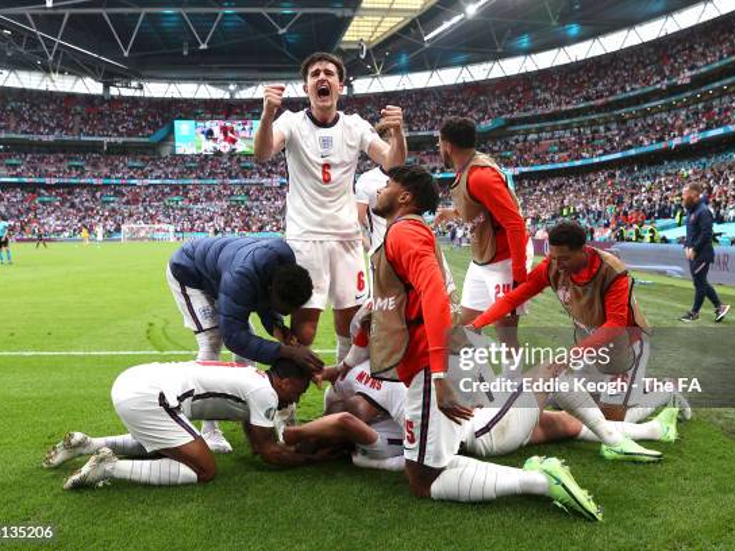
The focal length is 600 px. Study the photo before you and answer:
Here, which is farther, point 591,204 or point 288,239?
point 591,204

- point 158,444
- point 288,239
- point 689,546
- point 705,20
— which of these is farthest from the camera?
point 705,20

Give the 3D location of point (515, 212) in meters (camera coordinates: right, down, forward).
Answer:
(1.07, -0.46, 4.33)

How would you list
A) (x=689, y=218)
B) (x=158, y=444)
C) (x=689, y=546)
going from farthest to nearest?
(x=689, y=218) → (x=158, y=444) → (x=689, y=546)

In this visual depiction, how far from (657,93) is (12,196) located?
59.0 meters

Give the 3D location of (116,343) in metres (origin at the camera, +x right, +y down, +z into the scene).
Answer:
(-3.34, 0.91, 7.96)

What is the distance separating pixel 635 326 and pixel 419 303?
1.84 m

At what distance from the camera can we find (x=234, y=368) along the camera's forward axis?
145 inches

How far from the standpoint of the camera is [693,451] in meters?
3.99

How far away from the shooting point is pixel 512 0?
35856mm

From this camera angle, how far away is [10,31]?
39.1m

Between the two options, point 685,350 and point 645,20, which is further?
point 645,20

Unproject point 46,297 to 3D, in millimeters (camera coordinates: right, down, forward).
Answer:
(-6827, 474, 12734)

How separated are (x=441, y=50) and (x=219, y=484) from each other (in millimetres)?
51047

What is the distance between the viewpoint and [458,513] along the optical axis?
312 cm

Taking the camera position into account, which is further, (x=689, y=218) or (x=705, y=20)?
(x=705, y=20)

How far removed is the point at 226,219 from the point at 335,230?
56351 mm

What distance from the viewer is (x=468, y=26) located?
42.3m

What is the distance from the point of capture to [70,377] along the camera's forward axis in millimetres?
6077

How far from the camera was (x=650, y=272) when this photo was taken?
1879cm

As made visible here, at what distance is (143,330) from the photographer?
905cm

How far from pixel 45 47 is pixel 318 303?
44286 mm

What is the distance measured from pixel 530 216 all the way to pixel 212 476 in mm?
42285
